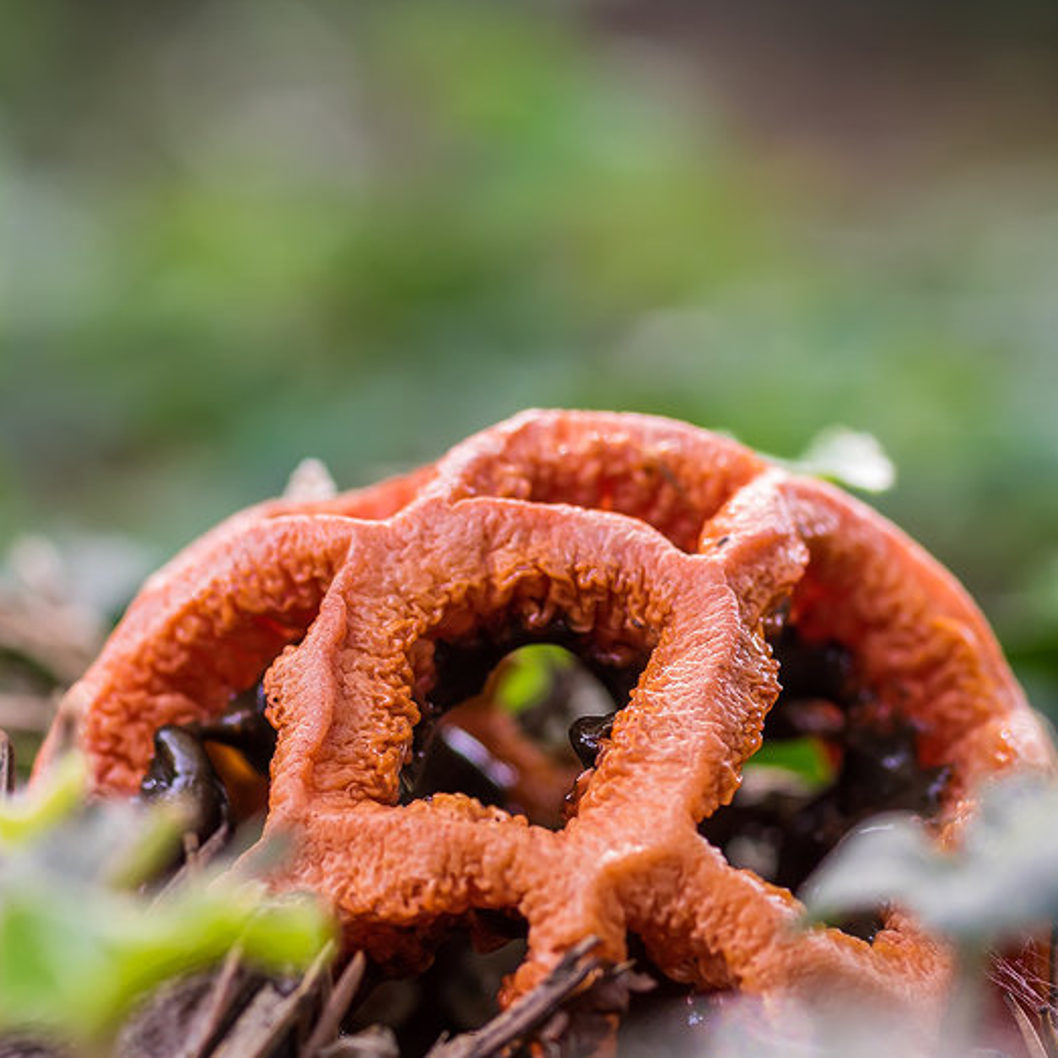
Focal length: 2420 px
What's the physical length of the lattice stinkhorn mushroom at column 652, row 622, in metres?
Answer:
0.087 metres.
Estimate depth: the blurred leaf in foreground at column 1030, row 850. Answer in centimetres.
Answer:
18.4 centimetres.
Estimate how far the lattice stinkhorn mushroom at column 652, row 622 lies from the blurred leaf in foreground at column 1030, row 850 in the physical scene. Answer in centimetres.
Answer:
4.8 centimetres.
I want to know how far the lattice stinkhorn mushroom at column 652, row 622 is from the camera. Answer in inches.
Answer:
8.7 inches.
